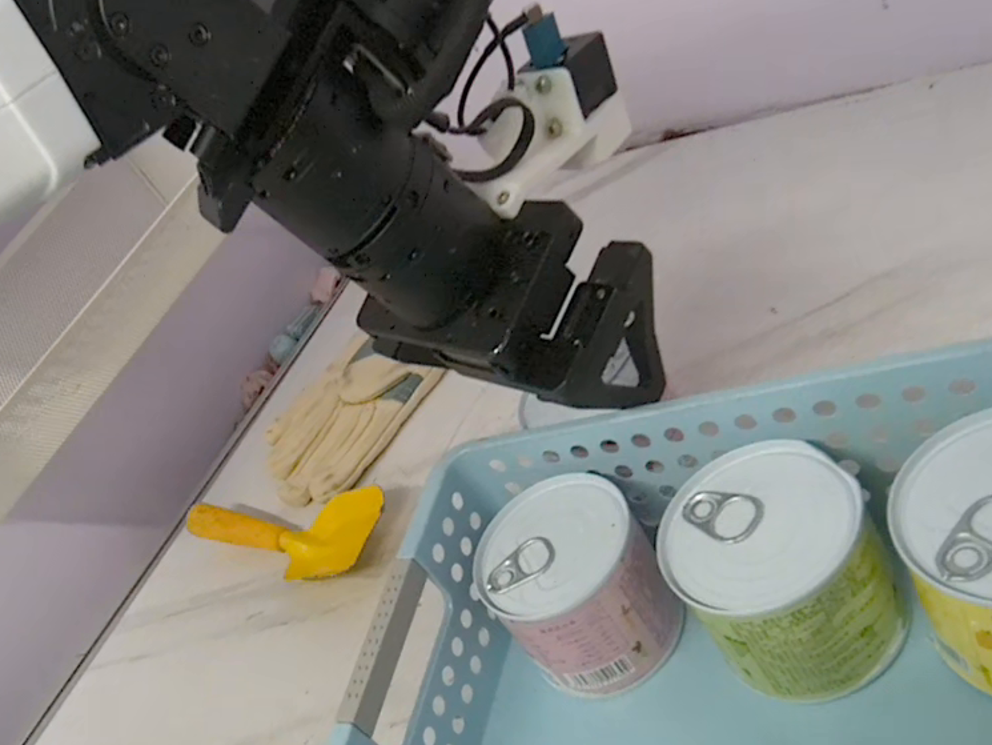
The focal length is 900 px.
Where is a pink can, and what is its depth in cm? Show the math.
Pixel: (573, 588)
Opposite edges: (511, 501), (655, 669)
Size in pixels = sqrt((655 - 511)^2 + (669 - 501)^2) = 221 px
Real size: about 9.5 cm
Depth = focal length * real size / size in pixels = 900 * 9.5 / 221 = 38.7 cm
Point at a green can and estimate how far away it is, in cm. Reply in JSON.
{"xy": [768, 537], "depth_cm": 33.4}
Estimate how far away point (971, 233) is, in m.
0.444
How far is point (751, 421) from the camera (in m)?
0.362
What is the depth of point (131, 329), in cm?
67.1
